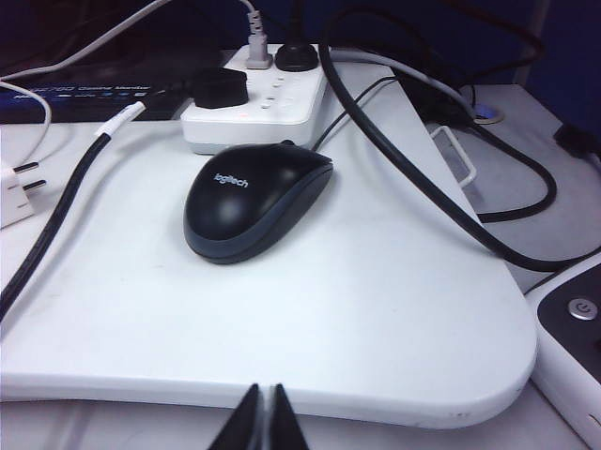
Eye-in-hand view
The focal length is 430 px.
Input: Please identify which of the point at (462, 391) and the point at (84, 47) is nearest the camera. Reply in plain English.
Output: From the camera's viewpoint, the closer of the point at (462, 391) and the point at (84, 47) is the point at (462, 391).
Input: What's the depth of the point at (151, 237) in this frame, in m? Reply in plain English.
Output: The distance from the camera to the point at (151, 237) comes out to 0.235 m.
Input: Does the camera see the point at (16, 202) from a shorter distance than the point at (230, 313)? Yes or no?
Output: no
